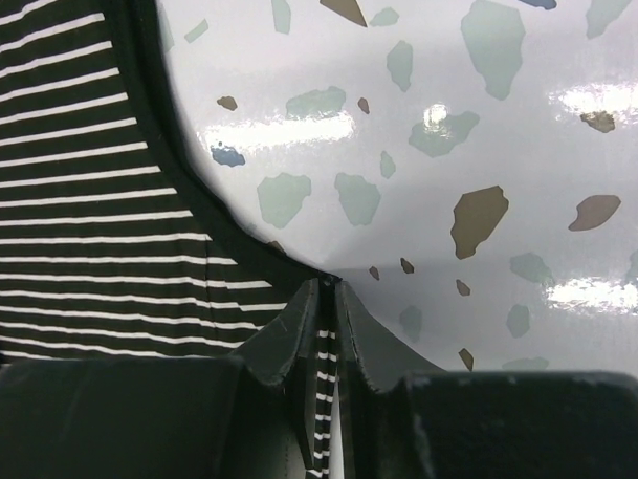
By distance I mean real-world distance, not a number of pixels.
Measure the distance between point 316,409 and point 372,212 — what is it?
0.083m

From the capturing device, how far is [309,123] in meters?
0.140

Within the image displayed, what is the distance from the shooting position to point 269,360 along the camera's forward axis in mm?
78

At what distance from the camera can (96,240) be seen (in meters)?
0.188

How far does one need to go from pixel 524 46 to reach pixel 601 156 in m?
0.038

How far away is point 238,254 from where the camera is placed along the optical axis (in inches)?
6.28

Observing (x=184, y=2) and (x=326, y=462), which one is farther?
(x=326, y=462)

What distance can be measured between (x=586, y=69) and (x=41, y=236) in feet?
0.756

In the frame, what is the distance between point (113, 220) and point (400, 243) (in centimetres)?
12.5

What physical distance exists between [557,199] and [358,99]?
2.67 inches

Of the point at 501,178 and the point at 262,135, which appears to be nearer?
the point at 501,178

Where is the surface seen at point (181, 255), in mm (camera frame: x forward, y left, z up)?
(172, 57, -7)

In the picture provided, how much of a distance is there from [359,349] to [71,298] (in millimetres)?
177

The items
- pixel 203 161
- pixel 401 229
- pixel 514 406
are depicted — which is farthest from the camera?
pixel 203 161

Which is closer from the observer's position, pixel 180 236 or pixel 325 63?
pixel 325 63

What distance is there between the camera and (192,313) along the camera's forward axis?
0.583 feet

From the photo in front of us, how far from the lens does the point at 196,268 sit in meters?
0.171

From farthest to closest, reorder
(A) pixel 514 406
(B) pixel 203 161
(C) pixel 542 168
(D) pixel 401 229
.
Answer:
(B) pixel 203 161
(D) pixel 401 229
(C) pixel 542 168
(A) pixel 514 406

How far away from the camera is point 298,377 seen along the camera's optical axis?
0.083 m

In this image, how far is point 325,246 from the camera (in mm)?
150

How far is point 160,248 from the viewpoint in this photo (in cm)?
17.6

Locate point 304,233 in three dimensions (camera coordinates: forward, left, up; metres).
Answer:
(0.152, 0.005, 0.002)

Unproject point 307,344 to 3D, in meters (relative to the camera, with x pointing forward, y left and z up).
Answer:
(0.107, 0.003, -0.027)
